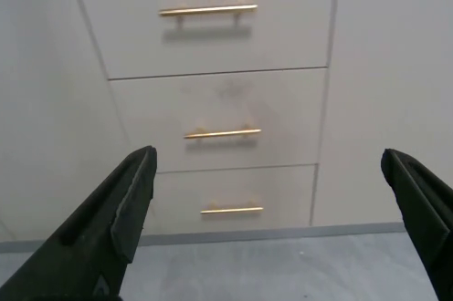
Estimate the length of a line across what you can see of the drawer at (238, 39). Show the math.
True span ≈ 41.2 cm
Edges: (96, 39), (328, 39)
Span in the image = 328 - 96 = 232 px
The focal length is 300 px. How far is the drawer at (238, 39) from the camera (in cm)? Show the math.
Distance = focal length × true span / span in the image = 300 × 41.2 / 232 = 53.3 cm
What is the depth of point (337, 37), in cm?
53.7
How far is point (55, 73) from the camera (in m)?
0.56
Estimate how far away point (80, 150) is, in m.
0.68
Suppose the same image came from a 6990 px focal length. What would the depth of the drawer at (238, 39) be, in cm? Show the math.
Distance = focal length × true span / span in the image = 6990 × 41.2 / 232 = 1241.3 cm
